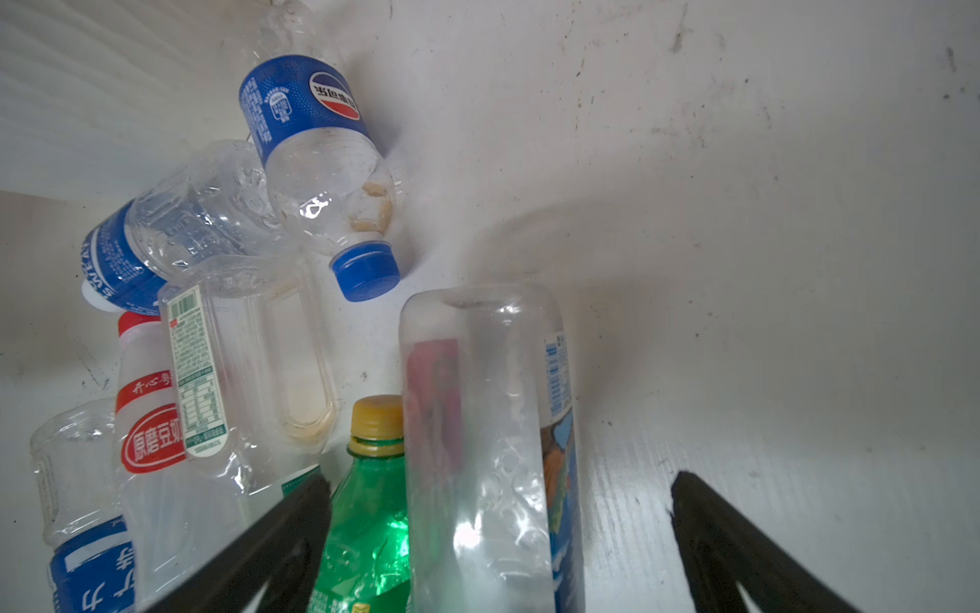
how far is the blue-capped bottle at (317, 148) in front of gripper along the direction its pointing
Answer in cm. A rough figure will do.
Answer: About 12 cm.
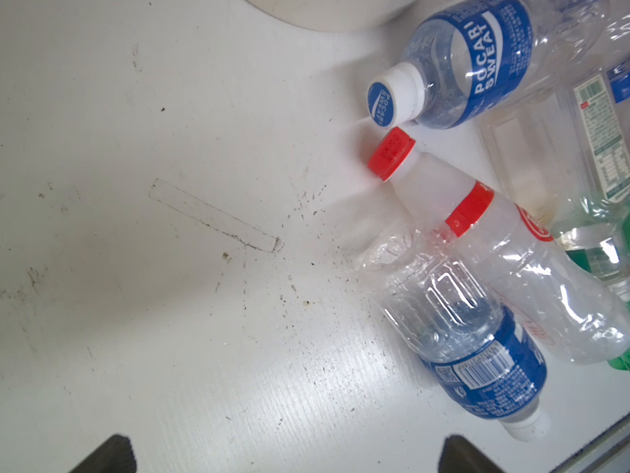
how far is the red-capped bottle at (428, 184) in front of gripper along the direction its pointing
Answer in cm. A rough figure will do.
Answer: About 14 cm.
